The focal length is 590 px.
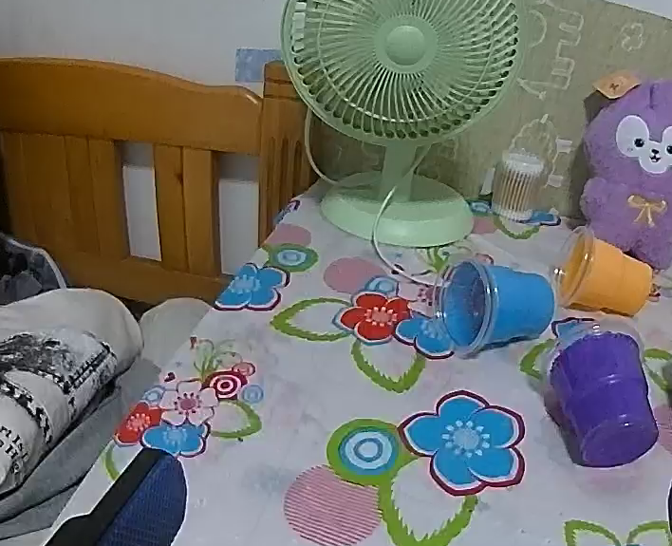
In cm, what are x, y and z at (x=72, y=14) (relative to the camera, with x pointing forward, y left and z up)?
(75.4, 40.8, 38.2)

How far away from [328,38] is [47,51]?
55.9 centimetres

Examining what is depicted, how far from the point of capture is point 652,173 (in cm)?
57.7

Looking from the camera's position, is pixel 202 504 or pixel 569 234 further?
pixel 569 234

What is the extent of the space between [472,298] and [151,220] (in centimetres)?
57.5

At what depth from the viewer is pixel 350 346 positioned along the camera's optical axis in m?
0.457

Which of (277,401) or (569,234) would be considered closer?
(277,401)

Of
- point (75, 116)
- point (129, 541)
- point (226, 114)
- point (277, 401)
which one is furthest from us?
point (75, 116)

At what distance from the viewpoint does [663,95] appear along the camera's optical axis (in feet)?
1.943

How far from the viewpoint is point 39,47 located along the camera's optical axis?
79.1cm

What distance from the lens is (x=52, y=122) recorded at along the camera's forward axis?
0.804 m

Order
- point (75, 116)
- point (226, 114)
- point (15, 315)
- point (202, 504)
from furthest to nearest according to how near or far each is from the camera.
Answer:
point (75, 116) → point (226, 114) → point (15, 315) → point (202, 504)

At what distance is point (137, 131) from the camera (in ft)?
2.557

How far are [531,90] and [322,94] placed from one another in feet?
0.967

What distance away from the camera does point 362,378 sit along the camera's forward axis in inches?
16.74

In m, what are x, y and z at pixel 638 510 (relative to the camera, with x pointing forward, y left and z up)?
(0.317, -0.190, -0.154)

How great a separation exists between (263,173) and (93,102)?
28.5 centimetres

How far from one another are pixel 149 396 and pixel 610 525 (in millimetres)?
318

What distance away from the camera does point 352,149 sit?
755mm

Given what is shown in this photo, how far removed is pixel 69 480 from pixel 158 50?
56.6cm

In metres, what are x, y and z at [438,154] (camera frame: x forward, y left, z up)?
(0.735, -0.129, 0.153)

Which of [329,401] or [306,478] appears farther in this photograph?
[329,401]

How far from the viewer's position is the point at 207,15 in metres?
0.716
